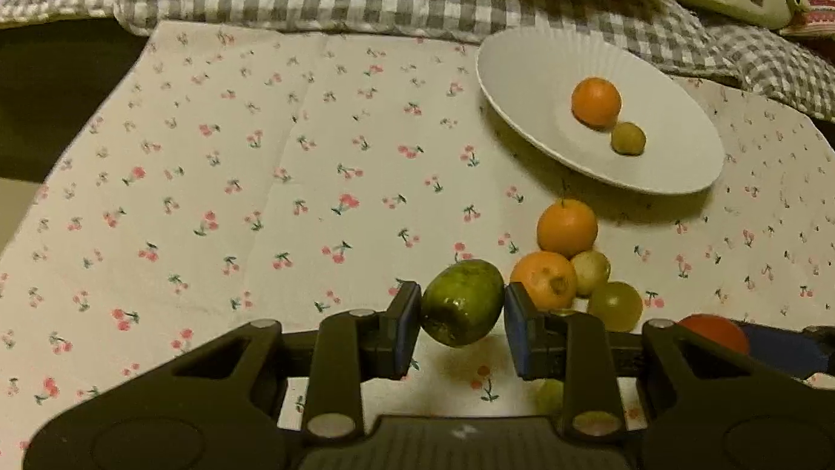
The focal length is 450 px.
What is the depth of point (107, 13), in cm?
35.5
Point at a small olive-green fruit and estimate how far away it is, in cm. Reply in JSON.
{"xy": [628, 137], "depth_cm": 33.6}
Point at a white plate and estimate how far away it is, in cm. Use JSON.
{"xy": [528, 69], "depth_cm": 37.1}
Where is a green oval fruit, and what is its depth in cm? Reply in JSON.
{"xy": [462, 303], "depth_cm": 14.1}
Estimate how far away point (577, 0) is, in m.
0.465
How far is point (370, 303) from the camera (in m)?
0.226
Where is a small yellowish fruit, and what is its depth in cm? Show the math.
Pixel: (591, 272)
Edge pixels: (587, 250), (595, 288)
Size in pixels = √((595 - 587)² + (288 - 250)²) = 39 px
Actual size ≈ 2.2 cm
Distance = focal length · actual size / size in pixels = 450 · 2.2 / 39 = 25.4 cm
